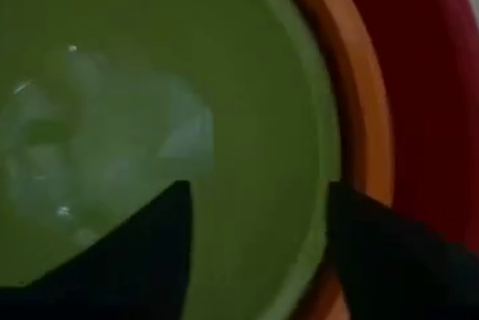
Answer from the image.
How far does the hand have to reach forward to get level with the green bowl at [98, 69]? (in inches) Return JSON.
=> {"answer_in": 3.6}
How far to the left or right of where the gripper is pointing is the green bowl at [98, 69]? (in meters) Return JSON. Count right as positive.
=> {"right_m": -0.063}
